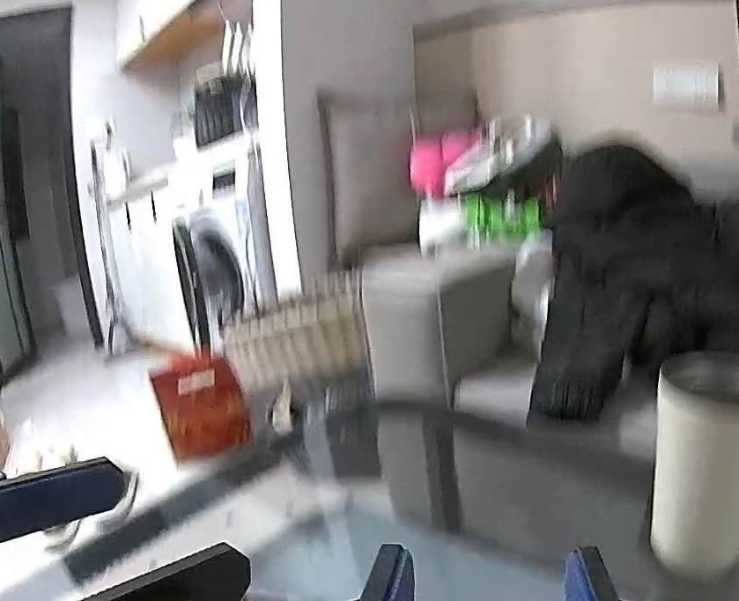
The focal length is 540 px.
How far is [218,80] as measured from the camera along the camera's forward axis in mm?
1783

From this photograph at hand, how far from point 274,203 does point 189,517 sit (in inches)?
45.58

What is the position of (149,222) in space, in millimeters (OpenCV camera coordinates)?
(-1038, -407, 2386)

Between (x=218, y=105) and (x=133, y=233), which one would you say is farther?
(x=133, y=233)

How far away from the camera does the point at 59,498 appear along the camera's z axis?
5.63 inches

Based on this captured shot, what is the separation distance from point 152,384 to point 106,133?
2085 mm

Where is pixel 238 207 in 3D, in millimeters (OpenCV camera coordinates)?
(-397, -288, 1581)

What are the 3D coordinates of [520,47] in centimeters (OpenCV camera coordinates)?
(39.3, -77.3, 144.1)

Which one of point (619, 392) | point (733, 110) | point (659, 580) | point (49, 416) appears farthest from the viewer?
point (49, 416)

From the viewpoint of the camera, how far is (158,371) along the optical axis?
141.5 cm

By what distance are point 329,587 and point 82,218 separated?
3011mm

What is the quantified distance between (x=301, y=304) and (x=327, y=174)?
1.260 ft

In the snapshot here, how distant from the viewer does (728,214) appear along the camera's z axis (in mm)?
812

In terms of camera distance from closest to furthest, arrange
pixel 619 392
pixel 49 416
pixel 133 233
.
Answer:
1. pixel 619 392
2. pixel 49 416
3. pixel 133 233

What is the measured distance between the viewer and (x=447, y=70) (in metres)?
1.645

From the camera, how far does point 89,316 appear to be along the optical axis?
2.864 m

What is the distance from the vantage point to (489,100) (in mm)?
1553

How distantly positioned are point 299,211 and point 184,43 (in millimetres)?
1925

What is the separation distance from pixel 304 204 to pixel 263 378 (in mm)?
515

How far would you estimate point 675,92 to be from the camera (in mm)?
1142

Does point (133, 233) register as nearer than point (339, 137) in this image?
No

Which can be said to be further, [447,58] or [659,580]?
[447,58]

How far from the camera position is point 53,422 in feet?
6.628
